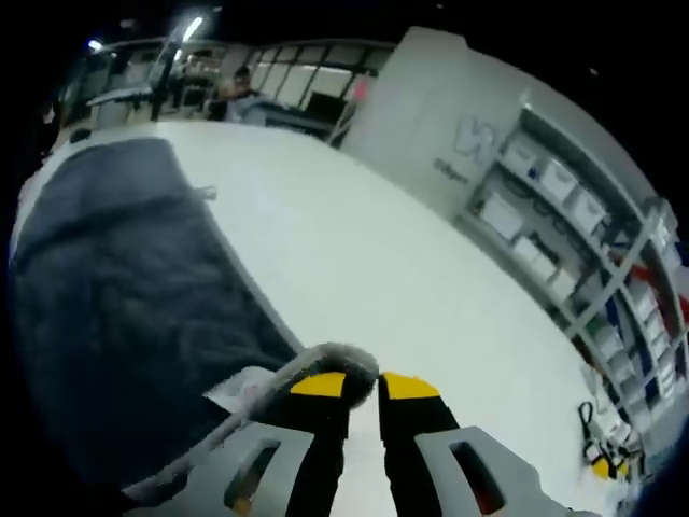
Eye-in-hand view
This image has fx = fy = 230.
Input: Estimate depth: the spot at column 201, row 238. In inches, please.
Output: Approximately 7.7 inches.
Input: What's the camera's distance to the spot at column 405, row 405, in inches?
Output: The camera is 2.9 inches from the spot at column 405, row 405.
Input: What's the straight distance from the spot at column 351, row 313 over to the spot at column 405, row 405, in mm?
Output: It's about 151 millimeters.
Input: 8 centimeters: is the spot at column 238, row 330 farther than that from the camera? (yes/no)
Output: yes
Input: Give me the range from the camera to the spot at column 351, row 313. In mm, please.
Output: Roughly 223 millimeters.
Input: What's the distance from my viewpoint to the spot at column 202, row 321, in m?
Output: Approximately 0.138 meters.
